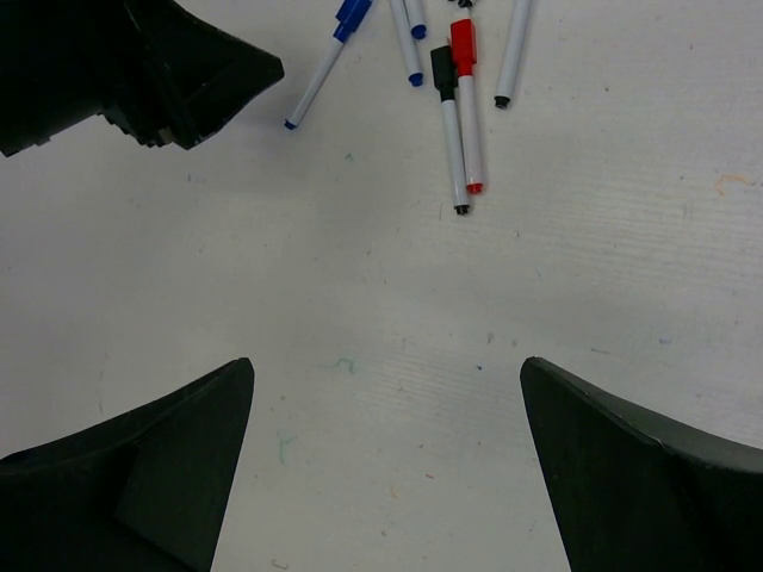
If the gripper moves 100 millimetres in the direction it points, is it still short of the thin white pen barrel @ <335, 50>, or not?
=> yes
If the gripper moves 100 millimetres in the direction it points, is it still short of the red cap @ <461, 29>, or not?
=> yes
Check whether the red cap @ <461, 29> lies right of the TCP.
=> yes
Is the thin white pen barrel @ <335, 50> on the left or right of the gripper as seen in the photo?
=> left
